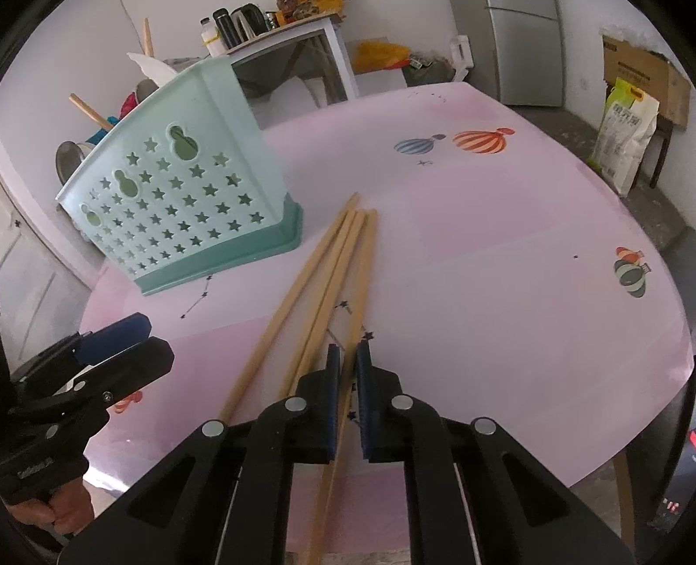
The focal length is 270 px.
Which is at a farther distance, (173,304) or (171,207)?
(173,304)

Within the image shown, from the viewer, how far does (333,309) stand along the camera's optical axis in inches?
5.98

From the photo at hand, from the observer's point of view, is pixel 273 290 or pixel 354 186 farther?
pixel 354 186

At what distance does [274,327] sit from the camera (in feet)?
0.508

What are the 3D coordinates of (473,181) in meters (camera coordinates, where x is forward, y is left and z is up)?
(0.191, -0.101, 0.082)

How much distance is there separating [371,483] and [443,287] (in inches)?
4.16

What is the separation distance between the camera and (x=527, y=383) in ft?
0.320

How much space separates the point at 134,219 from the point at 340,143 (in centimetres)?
23.7

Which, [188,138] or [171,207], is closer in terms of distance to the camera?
[188,138]

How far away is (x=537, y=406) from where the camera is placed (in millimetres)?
89

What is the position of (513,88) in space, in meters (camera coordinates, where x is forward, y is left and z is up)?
(1.199, -1.106, 1.305)

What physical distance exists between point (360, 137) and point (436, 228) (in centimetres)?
18.9

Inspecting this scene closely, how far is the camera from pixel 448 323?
12.8 cm

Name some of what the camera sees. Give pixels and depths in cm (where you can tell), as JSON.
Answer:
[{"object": "mint-green utensil holder", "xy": [182, 202], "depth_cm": 15.5}, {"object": "round table", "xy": [502, 303], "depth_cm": 12.5}, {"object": "fridge", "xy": [524, 49]}]

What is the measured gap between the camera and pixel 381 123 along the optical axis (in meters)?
0.308

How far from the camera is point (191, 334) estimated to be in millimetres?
171

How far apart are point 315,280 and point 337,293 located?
0.067 ft

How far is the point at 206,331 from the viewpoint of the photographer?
16.9 centimetres
